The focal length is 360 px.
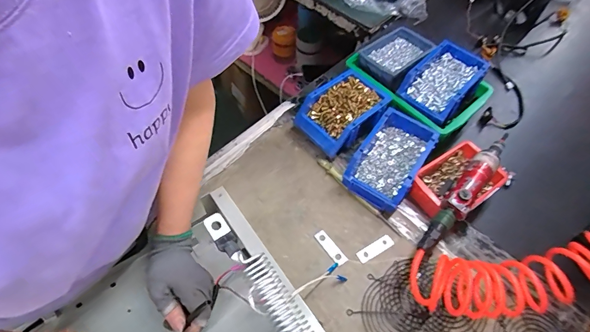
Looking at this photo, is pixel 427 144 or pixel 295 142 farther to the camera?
pixel 295 142

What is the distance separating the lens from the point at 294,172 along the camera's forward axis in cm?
64.6

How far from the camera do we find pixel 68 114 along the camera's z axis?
234mm

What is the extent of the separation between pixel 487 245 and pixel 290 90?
0.853 metres

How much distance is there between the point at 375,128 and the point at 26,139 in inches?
20.21

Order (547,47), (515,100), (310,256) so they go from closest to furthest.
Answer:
(310,256), (515,100), (547,47)

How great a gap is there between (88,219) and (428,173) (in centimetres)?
52.4

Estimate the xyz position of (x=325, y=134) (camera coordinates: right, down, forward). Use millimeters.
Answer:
(54, -56, 635)

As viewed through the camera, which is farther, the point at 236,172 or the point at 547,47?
the point at 547,47

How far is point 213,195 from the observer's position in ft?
1.706

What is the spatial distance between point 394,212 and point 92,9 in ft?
1.712

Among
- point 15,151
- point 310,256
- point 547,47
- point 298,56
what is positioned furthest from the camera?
point 298,56

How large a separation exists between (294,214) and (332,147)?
5.22 inches

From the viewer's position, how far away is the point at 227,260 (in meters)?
0.536

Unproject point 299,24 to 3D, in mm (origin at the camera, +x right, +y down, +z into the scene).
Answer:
(19, -520, 1322)

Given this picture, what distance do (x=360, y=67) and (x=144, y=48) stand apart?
52.7cm

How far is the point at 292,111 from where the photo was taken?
2.357 ft

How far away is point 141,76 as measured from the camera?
0.891ft

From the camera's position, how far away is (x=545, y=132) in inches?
30.72

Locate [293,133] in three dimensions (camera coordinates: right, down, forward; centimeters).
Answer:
(-0.3, -6.3, 69.3)

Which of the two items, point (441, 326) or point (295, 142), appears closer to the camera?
point (441, 326)

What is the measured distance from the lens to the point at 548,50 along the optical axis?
881 millimetres

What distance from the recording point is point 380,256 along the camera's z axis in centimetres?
56.6
